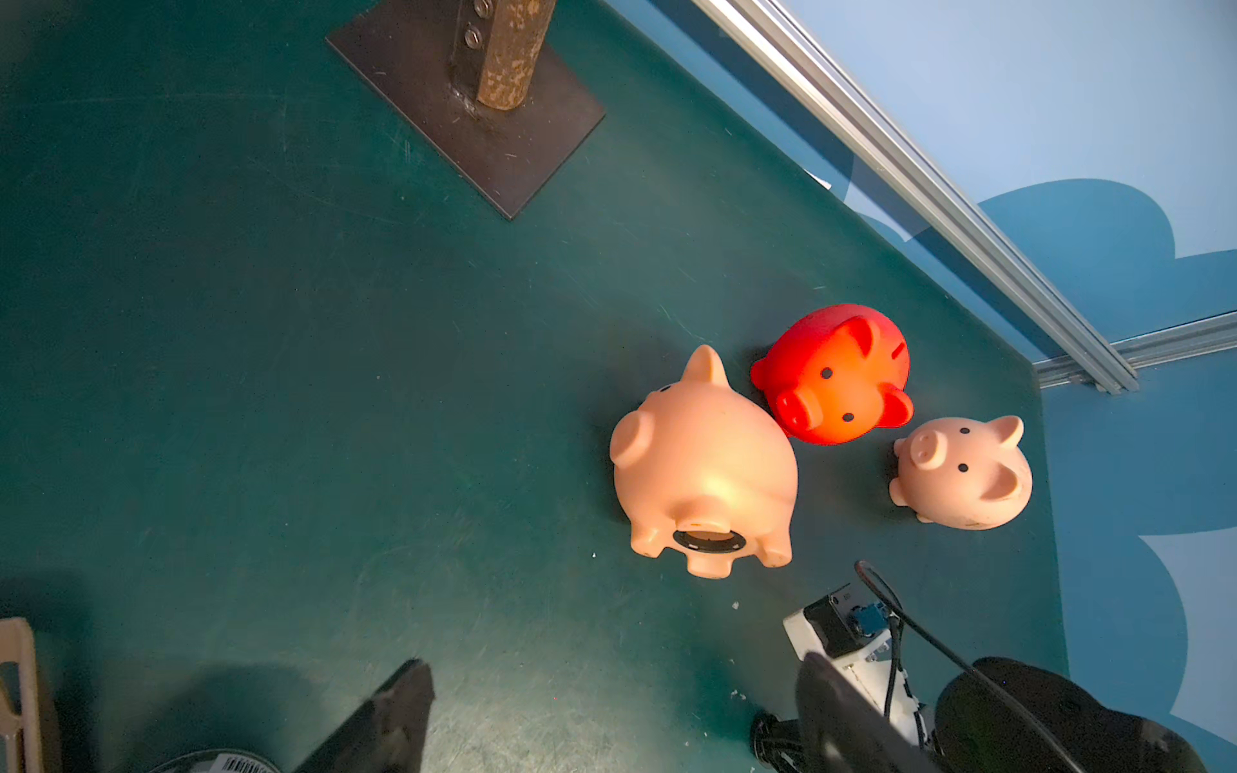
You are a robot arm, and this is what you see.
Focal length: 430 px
What distance is the red piggy bank at pixel x=831, y=374 from the camera at?
=> approximately 12.7 inches
Does the peach piggy bank at pixel x=706, y=473 surpass 2 inches in width?
=> yes
Between the metal base plate at pixel x=509, y=149 and the peach piggy bank at pixel x=706, y=473, what's the distance?
=> approximately 10.0 inches
Which object, the peach piggy bank at pixel x=706, y=473 or the metal base plate, has more distance to the camera?
=> the metal base plate
